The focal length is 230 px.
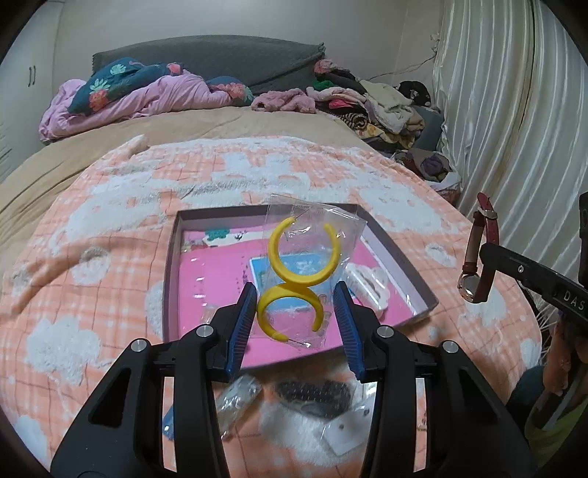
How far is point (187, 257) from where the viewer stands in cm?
27.7

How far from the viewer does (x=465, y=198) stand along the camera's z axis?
1347 millimetres

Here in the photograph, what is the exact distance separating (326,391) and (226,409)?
85 mm

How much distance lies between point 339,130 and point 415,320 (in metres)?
1.053

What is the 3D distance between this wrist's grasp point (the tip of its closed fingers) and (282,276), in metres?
0.028

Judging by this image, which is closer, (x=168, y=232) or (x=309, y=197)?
(x=168, y=232)

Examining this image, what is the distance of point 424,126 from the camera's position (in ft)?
4.943

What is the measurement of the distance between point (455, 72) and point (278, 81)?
5.006ft

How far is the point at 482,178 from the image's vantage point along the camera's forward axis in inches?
46.27

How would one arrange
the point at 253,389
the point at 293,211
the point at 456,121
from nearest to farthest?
the point at 293,211 < the point at 253,389 < the point at 456,121

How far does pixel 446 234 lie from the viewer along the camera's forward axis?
431 millimetres

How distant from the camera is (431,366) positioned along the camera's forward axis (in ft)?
0.195

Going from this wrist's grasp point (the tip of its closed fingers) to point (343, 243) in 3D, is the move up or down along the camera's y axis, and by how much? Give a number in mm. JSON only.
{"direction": "up", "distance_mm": 30}

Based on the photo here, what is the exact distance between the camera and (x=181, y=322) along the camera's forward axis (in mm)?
206

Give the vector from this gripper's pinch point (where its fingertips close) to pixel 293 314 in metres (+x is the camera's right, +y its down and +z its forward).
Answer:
(0.000, 0.008, -0.013)

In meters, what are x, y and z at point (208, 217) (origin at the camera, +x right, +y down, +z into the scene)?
(-0.124, -0.025, 0.316)

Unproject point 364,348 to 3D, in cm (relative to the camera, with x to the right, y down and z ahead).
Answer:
(2.5, 4.1, 7.0)

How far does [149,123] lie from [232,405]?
119.0cm

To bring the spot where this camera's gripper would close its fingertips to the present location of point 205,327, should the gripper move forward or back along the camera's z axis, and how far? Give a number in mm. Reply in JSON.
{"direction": "back", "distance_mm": 54}

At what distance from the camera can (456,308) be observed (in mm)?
270

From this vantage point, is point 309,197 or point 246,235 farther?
point 309,197

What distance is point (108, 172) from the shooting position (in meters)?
0.410

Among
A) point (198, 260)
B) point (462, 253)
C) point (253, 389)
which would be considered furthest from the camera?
point (462, 253)

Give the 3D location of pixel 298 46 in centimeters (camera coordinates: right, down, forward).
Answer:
(4.2, -167.6, 150.6)

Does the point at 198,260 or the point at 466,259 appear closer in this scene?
the point at 466,259

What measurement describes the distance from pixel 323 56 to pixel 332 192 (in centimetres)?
189.4

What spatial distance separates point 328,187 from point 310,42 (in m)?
1.965
